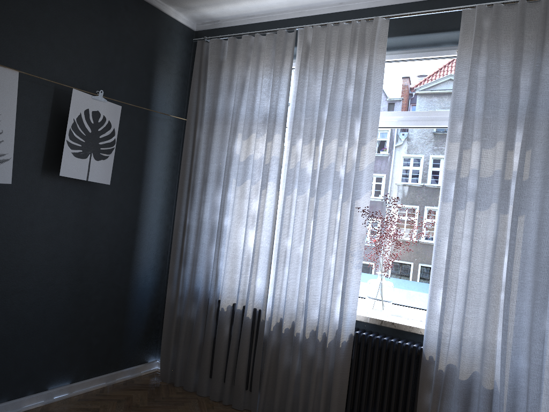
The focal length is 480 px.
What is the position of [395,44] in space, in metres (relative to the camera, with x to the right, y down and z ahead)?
(0.85, -1.19, 3.33)

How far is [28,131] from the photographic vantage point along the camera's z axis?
2.94 metres

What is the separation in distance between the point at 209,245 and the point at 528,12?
257 centimetres

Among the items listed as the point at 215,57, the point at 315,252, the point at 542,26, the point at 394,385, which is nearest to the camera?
the point at 542,26

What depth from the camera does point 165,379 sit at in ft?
12.5

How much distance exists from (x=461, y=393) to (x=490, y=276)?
0.67 meters

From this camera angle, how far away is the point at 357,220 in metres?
3.05

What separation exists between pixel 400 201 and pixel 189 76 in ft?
6.94

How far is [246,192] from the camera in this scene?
358 centimetres

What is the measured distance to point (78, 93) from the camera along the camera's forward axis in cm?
309

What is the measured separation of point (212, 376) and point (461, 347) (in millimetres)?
1826

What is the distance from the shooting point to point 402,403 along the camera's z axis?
9.47 feet

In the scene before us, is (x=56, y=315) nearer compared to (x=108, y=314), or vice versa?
(x=56, y=315)

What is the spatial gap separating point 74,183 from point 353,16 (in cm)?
227

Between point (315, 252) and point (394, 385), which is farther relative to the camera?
point (315, 252)

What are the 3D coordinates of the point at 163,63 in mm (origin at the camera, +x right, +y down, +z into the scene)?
(-898, -1216, 3855)

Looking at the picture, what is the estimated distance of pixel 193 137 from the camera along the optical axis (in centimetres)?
382

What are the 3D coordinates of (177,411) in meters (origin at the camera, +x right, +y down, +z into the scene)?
(-0.68, 1.37, 3.31)

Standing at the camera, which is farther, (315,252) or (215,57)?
(215,57)

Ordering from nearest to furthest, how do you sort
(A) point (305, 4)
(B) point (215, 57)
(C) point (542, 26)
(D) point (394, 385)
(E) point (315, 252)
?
(C) point (542, 26), (D) point (394, 385), (E) point (315, 252), (A) point (305, 4), (B) point (215, 57)

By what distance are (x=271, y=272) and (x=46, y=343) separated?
5.20 feet

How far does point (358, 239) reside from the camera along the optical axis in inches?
120

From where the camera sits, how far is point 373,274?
134 inches
